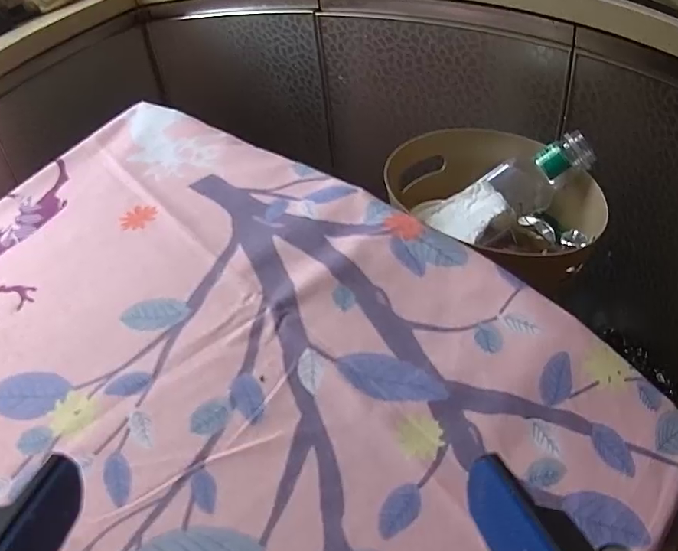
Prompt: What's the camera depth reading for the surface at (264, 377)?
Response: approximately 24.0 cm

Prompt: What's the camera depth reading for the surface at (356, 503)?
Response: approximately 19.3 cm

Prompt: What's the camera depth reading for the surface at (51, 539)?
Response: approximately 7.5 cm

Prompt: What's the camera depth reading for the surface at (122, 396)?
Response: approximately 23.3 cm

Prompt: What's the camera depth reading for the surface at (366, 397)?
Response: approximately 23.1 cm

